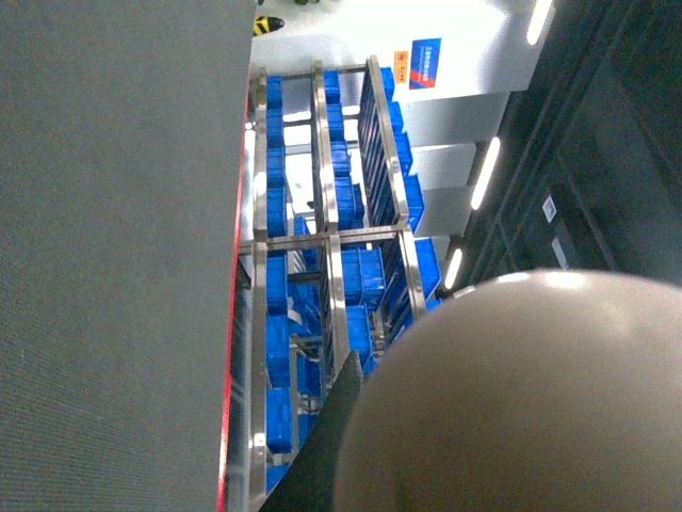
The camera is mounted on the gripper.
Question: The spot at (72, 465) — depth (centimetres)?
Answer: Depth: 29.2 cm.

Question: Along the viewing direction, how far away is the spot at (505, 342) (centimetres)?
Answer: About 7.2 cm.

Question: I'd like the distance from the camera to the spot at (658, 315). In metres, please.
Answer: Somewhere near 0.069 m.

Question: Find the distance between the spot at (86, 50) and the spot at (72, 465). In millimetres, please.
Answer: It comes to 316 mm.

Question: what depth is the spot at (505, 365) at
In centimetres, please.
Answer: 6.9 cm.

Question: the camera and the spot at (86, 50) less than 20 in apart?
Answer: yes

